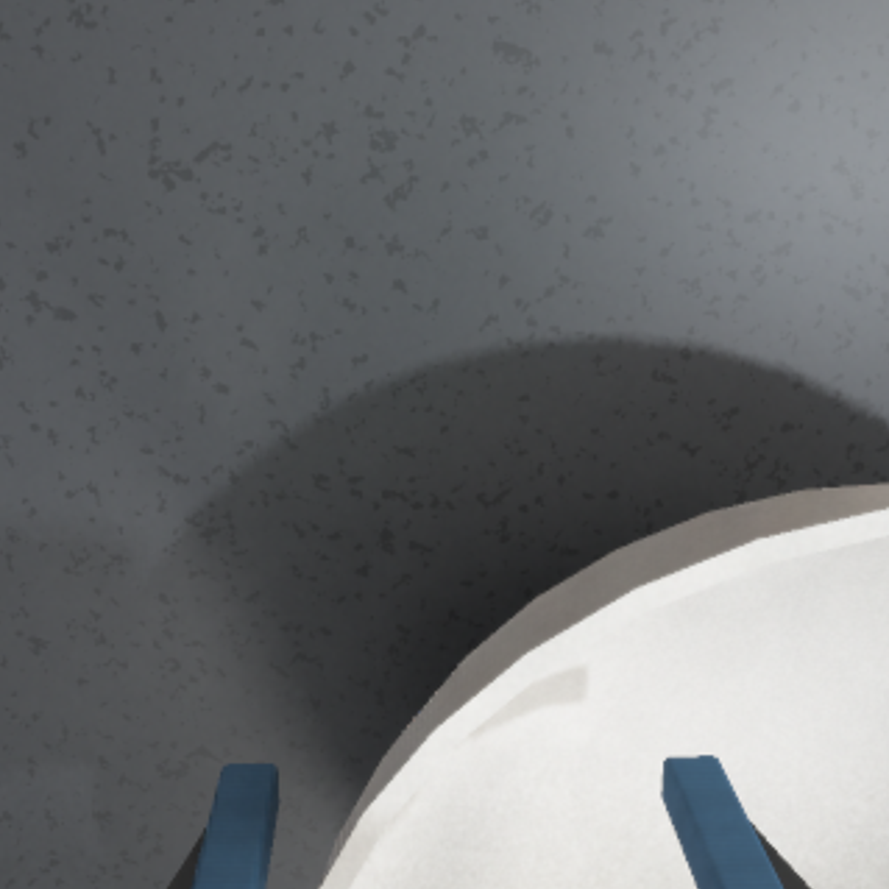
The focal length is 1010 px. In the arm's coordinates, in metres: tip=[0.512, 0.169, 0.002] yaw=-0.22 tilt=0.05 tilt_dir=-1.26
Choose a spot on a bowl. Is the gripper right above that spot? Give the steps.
Bowl: at (862, 751)
Going straight down, the gripper lands at: (464, 736)
Offset right in the picture ≈ 0.069 m
Offset up in the picture ≈ -0.015 m
Picture right, in the arm's axes = (cos(yaw), sin(yaw)) = (cos(-0.22), sin(-0.22)) = (0.976, -0.218)
Picture up, in the arm's axes = (-sin(yaw), cos(yaw)) = (0.218, 0.976)
Move = offset right · picture right + offset up · picture up = 0.069 · (0.976, -0.218) + (-0.015) · (0.218, 0.976) = (0.064, -0.030) m
Target = tip + move = (0.512, 0.169) + (0.064, -0.030) = (0.576, 0.139) m
Distance to move = √(0.064² + (-0.030)²) = 0.071 m
Lined up (within 0.02 m)? 0.071 ≥ 0.02, so no
